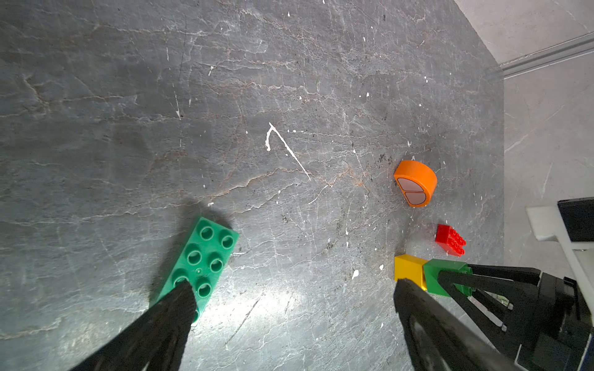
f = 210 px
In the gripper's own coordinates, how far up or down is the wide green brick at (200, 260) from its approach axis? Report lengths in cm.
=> 2.2 cm down.
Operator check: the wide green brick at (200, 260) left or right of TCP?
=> Left.
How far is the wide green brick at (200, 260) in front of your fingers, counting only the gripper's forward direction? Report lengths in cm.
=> 3.9 cm.
